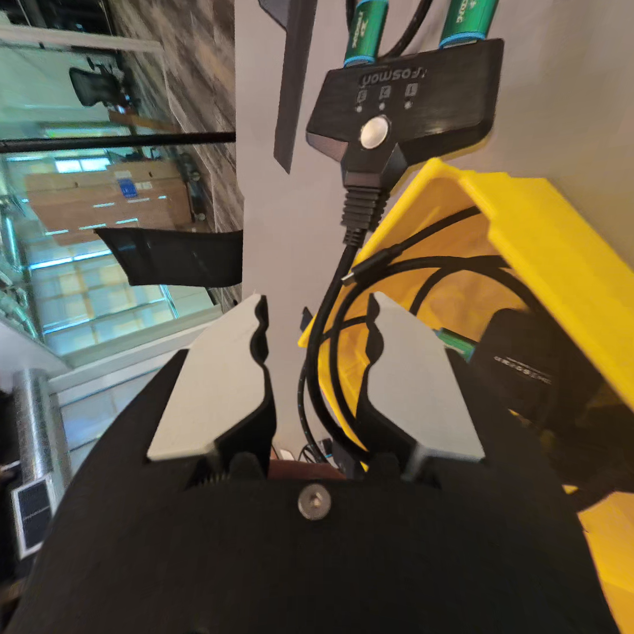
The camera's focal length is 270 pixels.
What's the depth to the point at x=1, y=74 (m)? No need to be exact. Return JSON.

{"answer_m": 3.67}

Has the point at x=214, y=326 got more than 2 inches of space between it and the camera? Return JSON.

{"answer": true}

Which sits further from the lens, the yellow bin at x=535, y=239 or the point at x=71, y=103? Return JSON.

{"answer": "point at x=71, y=103"}

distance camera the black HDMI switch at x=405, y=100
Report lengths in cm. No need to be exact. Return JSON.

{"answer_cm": 12}

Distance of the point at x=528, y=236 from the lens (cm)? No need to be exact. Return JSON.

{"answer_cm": 10}

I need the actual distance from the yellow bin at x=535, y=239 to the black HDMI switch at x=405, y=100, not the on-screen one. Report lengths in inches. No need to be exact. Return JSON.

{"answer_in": 3}

